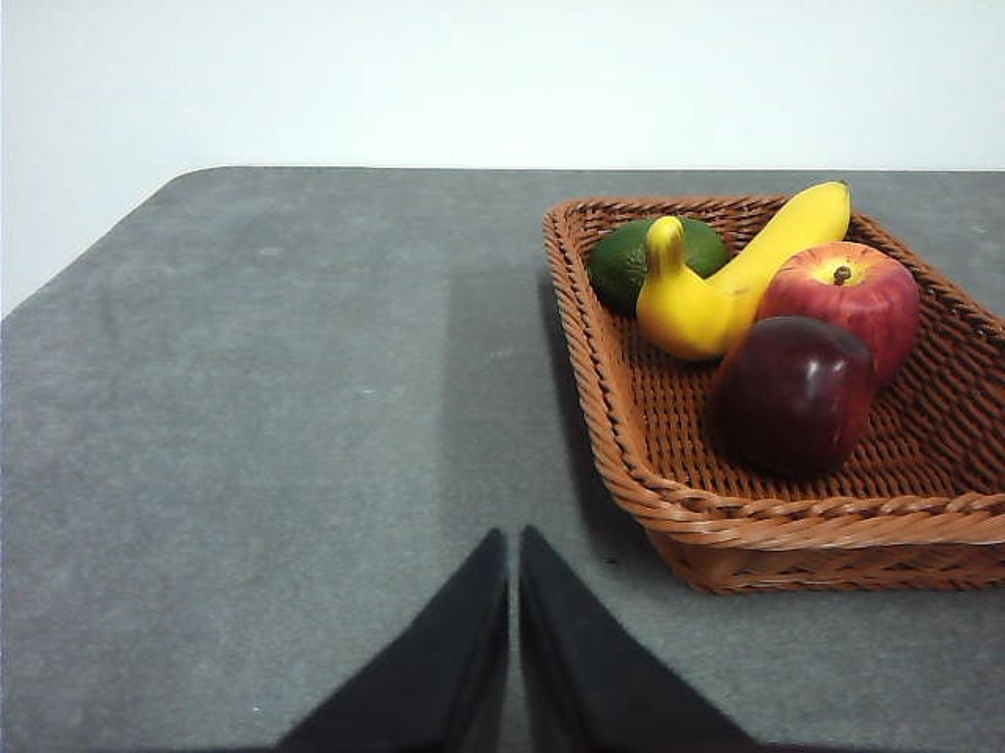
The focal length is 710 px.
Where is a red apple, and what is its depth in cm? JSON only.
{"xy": [840, 300], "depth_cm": 31.3}
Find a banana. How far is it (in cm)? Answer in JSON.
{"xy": [730, 283], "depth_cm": 36.0}
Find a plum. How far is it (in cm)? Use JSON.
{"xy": [793, 394], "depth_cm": 27.8}
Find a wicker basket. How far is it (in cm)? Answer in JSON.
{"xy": [628, 455], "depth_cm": 23.1}
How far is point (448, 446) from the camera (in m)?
0.34
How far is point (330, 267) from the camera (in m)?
0.50
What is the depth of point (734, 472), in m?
0.31
